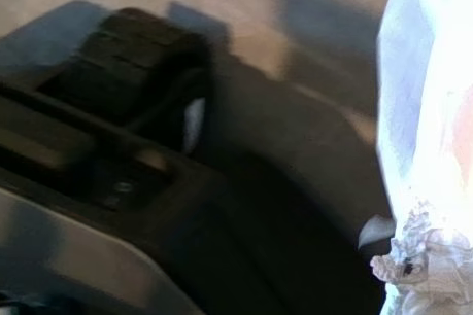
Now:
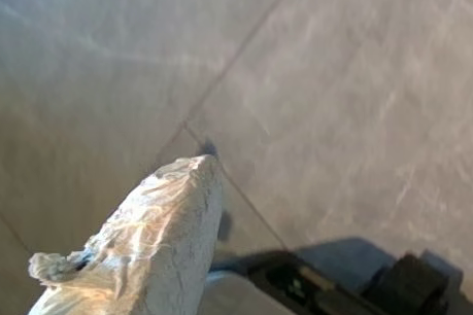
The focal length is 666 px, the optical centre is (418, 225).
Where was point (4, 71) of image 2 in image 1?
out of view
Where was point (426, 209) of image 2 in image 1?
out of view
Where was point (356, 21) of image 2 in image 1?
out of view
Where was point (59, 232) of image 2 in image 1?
out of view
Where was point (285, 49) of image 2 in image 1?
out of view
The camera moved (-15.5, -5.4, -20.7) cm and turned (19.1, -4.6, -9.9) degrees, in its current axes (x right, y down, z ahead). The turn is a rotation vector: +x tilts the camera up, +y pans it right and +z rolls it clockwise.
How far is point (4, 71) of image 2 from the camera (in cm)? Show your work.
Same point in image 1: out of view, so can't triangulate
Estimated depth ≈ 104.6 cm
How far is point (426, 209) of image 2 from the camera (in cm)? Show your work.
Same point in image 1: out of view, so can't triangulate
Estimated depth ≈ 81.6 cm
